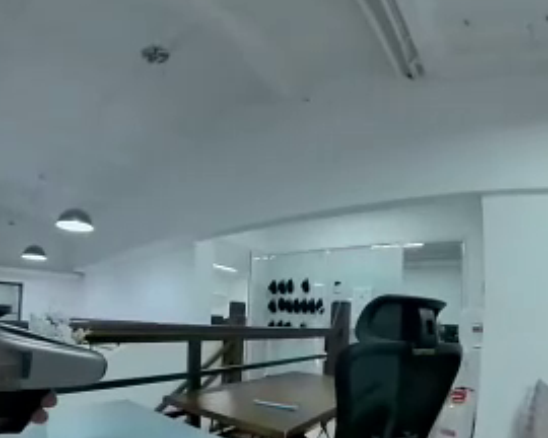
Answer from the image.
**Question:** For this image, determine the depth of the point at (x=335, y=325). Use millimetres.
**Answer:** Maybe 2469 millimetres.

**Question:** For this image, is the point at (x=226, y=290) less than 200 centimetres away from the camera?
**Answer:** no

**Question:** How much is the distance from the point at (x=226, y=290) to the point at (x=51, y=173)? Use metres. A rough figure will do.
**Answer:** Roughly 3.21 metres.

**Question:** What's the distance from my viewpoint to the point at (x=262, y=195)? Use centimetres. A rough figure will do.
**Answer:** Close to 337 centimetres.

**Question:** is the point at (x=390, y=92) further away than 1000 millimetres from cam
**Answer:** yes

